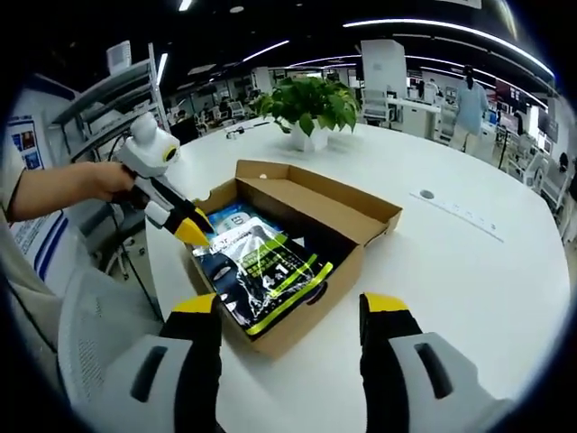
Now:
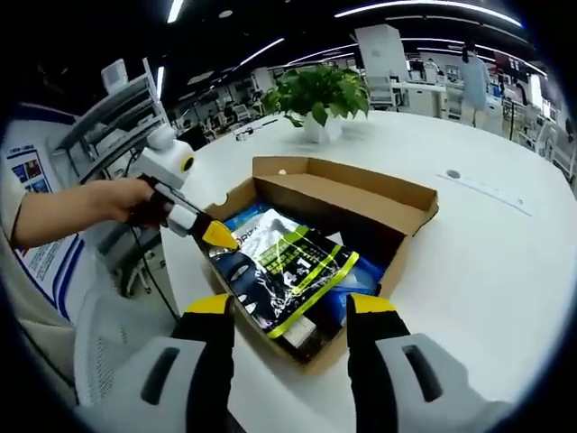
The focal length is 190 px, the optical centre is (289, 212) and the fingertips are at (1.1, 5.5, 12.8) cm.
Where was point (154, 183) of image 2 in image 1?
[135, 175]
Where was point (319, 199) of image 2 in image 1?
[289, 206]
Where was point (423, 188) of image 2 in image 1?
[389, 204]
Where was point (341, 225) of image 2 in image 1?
[306, 232]
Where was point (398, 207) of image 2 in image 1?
[363, 219]
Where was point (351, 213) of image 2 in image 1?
[313, 220]
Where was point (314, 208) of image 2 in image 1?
[285, 213]
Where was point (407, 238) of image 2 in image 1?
[358, 247]
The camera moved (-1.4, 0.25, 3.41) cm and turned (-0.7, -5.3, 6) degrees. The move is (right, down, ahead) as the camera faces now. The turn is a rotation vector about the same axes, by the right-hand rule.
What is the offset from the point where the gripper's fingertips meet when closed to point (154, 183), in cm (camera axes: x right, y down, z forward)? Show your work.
Match in image 1: (135, 175)
Lens distortion: too large to triangulate
Estimated depth ≈ 19.6 cm
Right of the camera ≈ -17.2 cm
Down from the camera ≈ -3.7 cm
Offset = (right, down, depth) - fingertips = (-17.2, -3.7, 19.6) - (1.1, 5.5, 12.8) = (-18.3, -9.2, 6.8) cm
Between the fingers? no
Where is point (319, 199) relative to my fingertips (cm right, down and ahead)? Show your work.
Match in image 1: (289, 206)
Lens distortion: small
With the camera's turn undone = (289, 206) rotated by (0.7, 5.3, -6) degrees = (306, 203)
Shift in x = 306 - 319 = -13 px
Pixels from centre = 306 - 289 = 17 px
Depth = (focal length · move right - pixels from centre · move ahead) / shift = (190 · (-1.4) - 17 · 3.41) / (-13) = (-266 - 57.97) / (-13) = -323.97 / (-13) = 24.9 cm
Right of the camera = (x - centre x) · depth / focal length = (319 - 289) · 24.9 / 190 = 3.9 cm
Down from the camera = (y - centre y) · depth / focal length = (199 - 212) · 24.9 / 190 = -1.7 cm
Offset = (right, down, depth) - fingertips = (3.9, -1.7, 24.9) - (1.1, 5.5, 12.8) = (2.8, -7.2, 12.1) cm
Between the fingers? no
